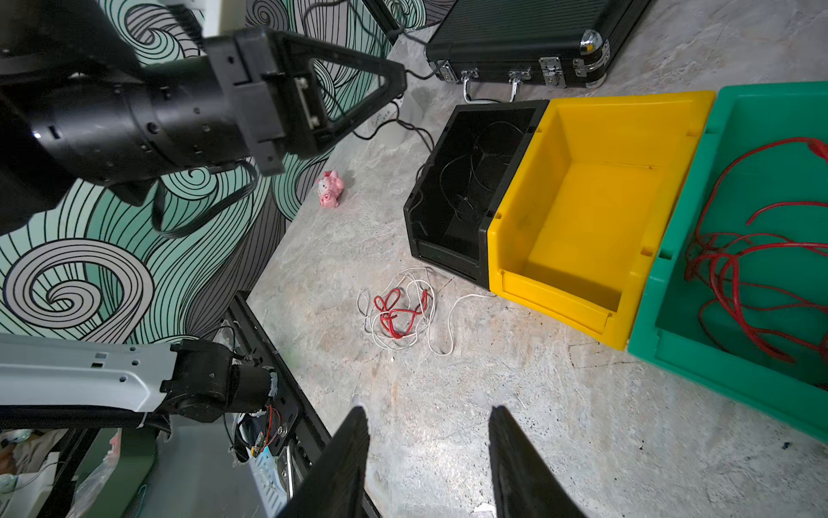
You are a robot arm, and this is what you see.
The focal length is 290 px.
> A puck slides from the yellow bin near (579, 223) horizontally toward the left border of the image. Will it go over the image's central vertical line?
Yes.
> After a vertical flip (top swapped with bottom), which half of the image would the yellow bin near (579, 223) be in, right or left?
Right.
